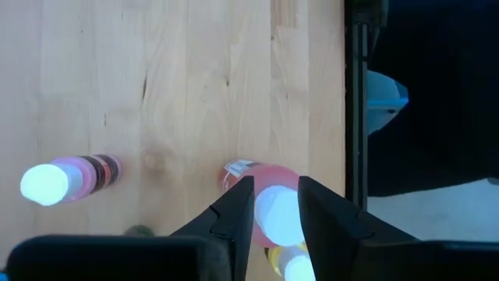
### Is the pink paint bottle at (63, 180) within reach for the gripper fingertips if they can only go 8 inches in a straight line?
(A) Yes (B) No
A

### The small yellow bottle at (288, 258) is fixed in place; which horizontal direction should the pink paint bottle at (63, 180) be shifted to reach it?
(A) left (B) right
B

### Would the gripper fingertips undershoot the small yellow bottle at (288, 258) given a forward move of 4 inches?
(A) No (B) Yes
A

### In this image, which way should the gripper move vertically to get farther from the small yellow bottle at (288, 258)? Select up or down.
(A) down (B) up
B

